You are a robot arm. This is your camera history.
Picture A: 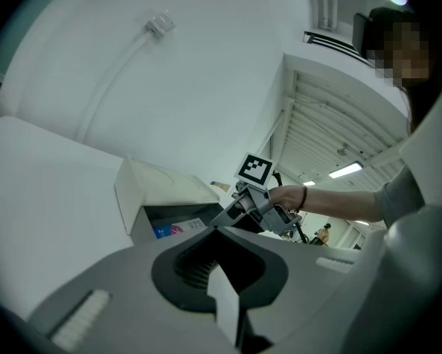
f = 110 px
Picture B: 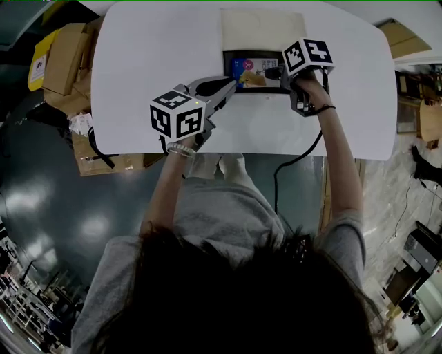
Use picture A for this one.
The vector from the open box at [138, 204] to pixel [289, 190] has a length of 26.9 cm.
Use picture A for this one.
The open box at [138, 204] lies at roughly 13.6 cm from the camera.
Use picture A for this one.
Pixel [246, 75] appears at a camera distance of 64.7 cm.
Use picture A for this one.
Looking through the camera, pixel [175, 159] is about 65.1 cm away.
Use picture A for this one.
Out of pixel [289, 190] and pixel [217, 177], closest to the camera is pixel [289, 190].
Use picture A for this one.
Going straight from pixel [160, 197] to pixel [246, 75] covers 96.5 cm.
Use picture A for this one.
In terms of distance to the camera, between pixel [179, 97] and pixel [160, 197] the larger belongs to pixel [179, 97].
